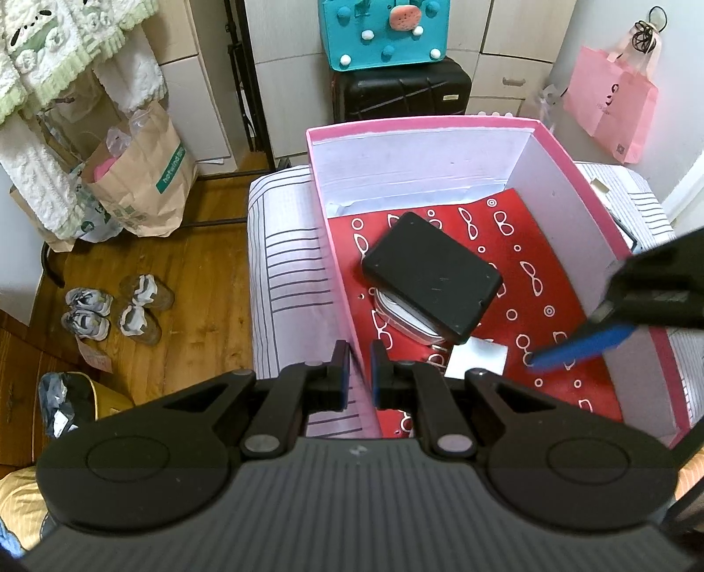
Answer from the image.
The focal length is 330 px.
Depth comparison of the spot at pixel (223, 221) and the spot at pixel (463, 310): the farther is the spot at pixel (223, 221).
From the lens, the spot at pixel (541, 196) is about 263 millimeters away.
The estimated distance from the spot at pixel (544, 197) to the spot at pixel (223, 221) is 987 millimeters.
The depth of the spot at pixel (405, 147) is 241 millimeters.
The distance between the lens and the spot at pixel (544, 197) is 258 millimeters.
The distance from the spot at pixel (463, 310) to the spot at pixel (391, 164) is 127 millimeters.
Of the spot at pixel (234, 27) and the spot at pixel (391, 164), nearest the camera position is the spot at pixel (391, 164).
Between the spot at pixel (405, 147) and the spot at pixel (234, 27), the distance is 1014 millimeters.
